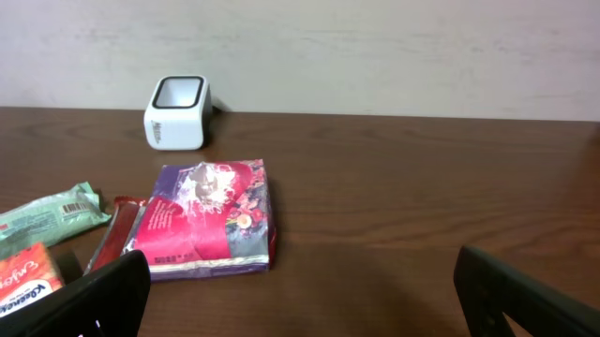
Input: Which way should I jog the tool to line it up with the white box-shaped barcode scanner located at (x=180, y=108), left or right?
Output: left
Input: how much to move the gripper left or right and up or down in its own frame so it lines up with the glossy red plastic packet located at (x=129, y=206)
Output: left: 18.5 cm, then down: 10.6 cm
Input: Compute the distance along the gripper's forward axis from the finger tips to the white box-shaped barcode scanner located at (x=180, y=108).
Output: around 37.9 cm
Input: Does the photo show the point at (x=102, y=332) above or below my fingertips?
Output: below
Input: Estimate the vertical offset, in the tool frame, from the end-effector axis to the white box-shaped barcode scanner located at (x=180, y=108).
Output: down: 3.7 cm
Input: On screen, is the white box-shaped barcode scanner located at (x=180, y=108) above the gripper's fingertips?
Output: yes
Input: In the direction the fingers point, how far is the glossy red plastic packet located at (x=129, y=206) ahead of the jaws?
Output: around 21.1 cm
